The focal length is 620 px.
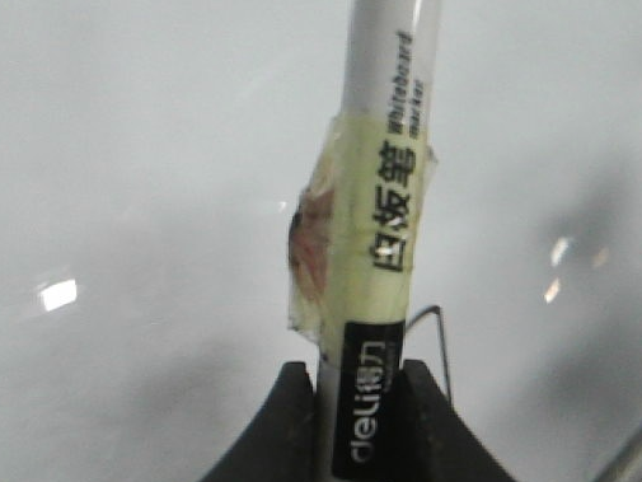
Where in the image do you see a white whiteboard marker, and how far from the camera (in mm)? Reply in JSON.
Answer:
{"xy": [385, 140], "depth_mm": 96}

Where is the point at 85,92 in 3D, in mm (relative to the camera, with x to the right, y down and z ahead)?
(-61, -39, 166)

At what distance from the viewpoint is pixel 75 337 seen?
16.2 cm

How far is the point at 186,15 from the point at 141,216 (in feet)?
0.20

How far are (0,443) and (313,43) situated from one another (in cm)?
14.8

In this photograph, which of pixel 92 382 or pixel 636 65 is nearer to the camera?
pixel 92 382

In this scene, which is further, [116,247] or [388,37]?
[116,247]

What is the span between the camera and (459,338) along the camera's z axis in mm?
254

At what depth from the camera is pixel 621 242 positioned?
34.3 centimetres

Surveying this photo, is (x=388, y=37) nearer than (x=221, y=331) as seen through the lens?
Yes

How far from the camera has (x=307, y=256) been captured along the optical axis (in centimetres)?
11.2

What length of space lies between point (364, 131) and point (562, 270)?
0.780ft

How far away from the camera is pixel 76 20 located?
166 mm

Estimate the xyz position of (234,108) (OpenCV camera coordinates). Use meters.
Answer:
(-0.026, -0.041, 0.193)

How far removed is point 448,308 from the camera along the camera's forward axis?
250 millimetres

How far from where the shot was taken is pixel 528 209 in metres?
0.29

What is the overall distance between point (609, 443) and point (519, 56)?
0.659 feet

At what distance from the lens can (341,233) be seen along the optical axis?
100 mm
